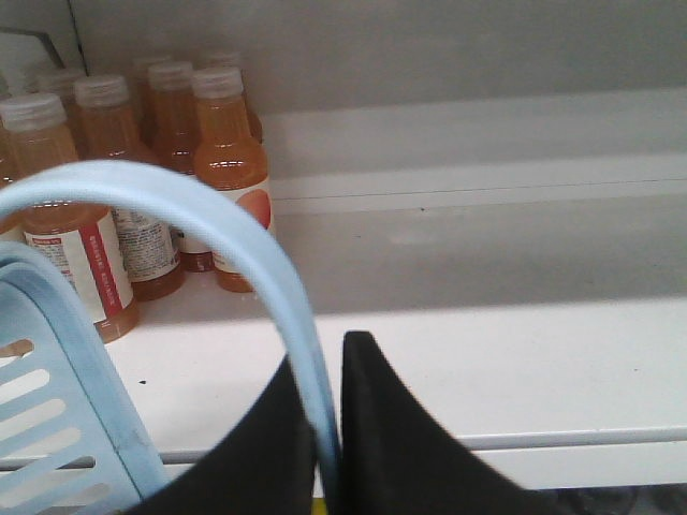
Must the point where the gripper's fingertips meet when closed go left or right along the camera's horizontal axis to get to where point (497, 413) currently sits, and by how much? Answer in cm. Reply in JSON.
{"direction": "right", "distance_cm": 11.3}

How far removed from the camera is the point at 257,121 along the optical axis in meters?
0.56

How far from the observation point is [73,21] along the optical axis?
556 millimetres

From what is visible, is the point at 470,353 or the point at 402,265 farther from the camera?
the point at 402,265

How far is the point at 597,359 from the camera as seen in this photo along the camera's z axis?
1.296 feet

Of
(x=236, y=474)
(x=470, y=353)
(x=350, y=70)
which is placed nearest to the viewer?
(x=236, y=474)

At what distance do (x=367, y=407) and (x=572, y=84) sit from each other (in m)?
0.58

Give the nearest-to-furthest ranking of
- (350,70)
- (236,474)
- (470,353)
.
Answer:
(236,474), (470,353), (350,70)

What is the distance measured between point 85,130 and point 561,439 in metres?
0.43

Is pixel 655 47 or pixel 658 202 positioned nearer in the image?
pixel 655 47

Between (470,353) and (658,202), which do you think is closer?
(470,353)

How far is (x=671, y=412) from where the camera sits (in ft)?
1.14

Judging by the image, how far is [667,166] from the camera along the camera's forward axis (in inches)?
23.94

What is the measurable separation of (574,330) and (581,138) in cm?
26.7

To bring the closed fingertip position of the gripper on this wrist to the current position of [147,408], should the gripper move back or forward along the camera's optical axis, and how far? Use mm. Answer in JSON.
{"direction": "forward", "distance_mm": 251}

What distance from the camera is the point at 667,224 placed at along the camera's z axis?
57.6 cm

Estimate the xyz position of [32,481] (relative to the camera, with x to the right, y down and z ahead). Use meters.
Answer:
(-0.156, 0.130, 0.278)

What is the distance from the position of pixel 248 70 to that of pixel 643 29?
0.41 m

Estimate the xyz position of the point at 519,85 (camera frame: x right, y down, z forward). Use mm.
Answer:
(205, -163, 572)

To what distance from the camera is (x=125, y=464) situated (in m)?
0.25

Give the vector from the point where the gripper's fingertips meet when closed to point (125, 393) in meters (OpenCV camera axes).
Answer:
(-0.101, 0.048, 0.141)

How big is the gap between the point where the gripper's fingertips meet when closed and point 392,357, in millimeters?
302

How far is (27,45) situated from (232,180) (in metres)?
0.26

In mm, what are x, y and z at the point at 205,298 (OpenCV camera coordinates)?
(-116, 60, 492)

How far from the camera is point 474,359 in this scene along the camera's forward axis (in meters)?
0.40

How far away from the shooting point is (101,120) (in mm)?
434

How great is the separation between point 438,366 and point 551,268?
0.613 ft
